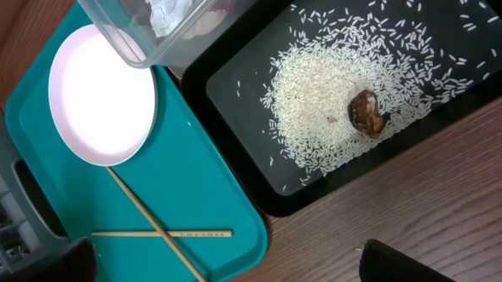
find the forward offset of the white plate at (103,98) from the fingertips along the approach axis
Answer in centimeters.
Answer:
around 31.0 centimeters
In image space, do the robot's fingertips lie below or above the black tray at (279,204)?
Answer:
below
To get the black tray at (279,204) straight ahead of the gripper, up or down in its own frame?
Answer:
down
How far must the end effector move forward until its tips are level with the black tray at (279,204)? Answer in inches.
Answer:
around 7.3 inches
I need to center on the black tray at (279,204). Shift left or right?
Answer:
right
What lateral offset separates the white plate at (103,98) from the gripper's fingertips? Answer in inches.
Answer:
left by 6.9 inches
